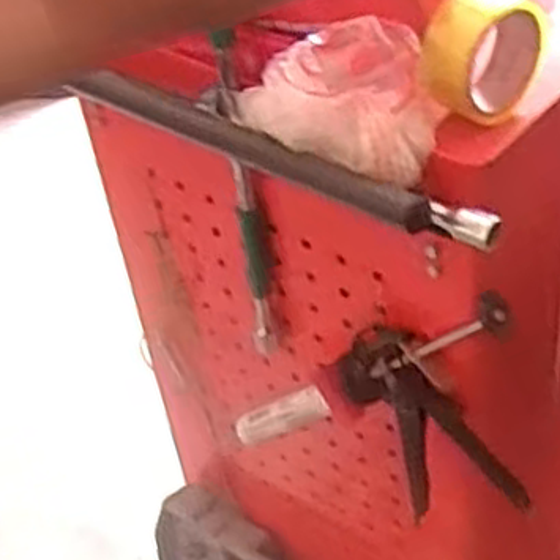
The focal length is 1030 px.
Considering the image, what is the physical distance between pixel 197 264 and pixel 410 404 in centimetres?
26.9

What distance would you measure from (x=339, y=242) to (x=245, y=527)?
1.795ft

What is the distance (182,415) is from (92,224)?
105.5 centimetres

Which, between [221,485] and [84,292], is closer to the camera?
[221,485]

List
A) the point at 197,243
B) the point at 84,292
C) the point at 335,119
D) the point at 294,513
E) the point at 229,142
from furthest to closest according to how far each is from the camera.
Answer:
1. the point at 84,292
2. the point at 294,513
3. the point at 197,243
4. the point at 229,142
5. the point at 335,119

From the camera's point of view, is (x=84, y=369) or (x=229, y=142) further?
(x=84, y=369)

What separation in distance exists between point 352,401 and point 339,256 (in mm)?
140

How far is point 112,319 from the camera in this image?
2.225 meters

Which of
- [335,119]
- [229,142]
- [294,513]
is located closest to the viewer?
[335,119]

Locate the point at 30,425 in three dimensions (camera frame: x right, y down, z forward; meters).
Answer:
(-0.539, 0.313, 2.351)

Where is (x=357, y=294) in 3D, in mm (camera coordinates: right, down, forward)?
(66, 12, 870)

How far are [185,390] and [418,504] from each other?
14.35 inches

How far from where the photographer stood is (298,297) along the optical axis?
3.048ft

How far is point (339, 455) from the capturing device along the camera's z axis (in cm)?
106.0

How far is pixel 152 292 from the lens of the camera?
112.0cm

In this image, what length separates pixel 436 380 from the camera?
0.846 m

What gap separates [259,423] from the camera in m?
0.964

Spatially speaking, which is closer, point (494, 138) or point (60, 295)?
point (494, 138)

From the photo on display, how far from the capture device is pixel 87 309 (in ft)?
7.296

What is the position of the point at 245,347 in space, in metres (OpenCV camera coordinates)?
(-0.034, 0.068, 1.065)

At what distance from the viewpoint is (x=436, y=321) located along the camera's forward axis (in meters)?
0.878

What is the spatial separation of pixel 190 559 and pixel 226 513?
4.65 inches

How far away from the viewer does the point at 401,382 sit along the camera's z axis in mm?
858
